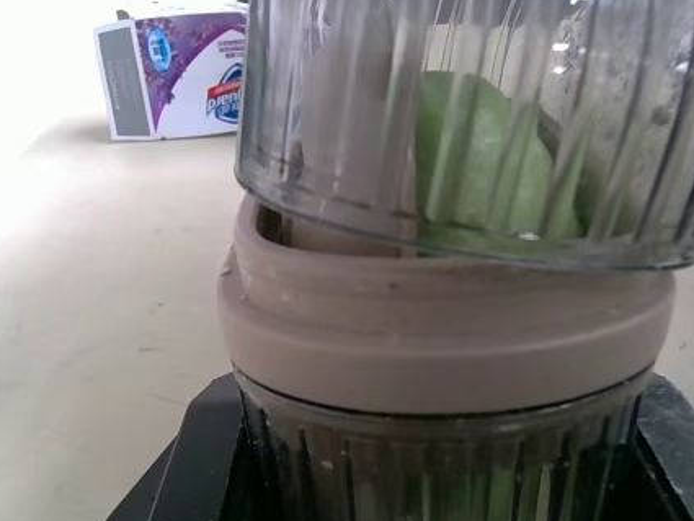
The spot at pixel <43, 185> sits thirty centimetres from the camera.
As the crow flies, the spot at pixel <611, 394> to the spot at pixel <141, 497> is five centimetres.
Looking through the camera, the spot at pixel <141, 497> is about six centimetres away.
